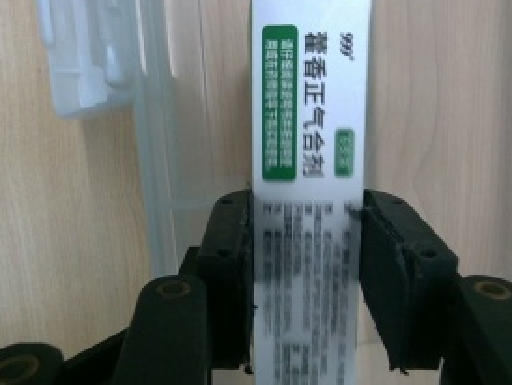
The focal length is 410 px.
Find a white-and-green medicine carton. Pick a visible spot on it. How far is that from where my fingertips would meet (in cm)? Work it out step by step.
Where the fingertips would meet: pixel (303, 221), depth ≈ 11.2 cm
White-and-green medicine carton: pixel (311, 114), depth ≈ 10.0 cm
Ahead = object depth - fingertip depth = 10.0 - 11.2 = -1.2 cm
Right of the fingertips ≈ 0.1 cm
Down from the fingertips ≈ -2.7 cm
Total distance = √(ahead² + right² + down²) = √((-1.2)² + 0.1² + (-2.7)²) = 3.0 cm
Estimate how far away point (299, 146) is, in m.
0.102
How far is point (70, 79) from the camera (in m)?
0.127
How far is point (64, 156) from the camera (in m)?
0.190
